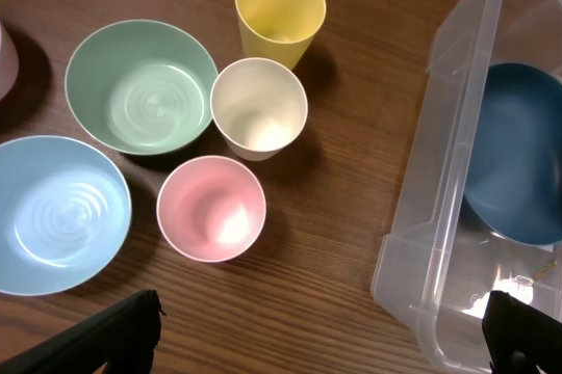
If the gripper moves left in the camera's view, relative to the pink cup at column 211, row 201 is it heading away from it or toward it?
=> Toward it
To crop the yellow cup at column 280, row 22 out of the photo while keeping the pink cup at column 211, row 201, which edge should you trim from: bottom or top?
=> Top
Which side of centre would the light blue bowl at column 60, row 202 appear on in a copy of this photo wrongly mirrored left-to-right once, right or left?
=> Right
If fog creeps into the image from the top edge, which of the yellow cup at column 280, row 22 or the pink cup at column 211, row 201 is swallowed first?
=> The yellow cup
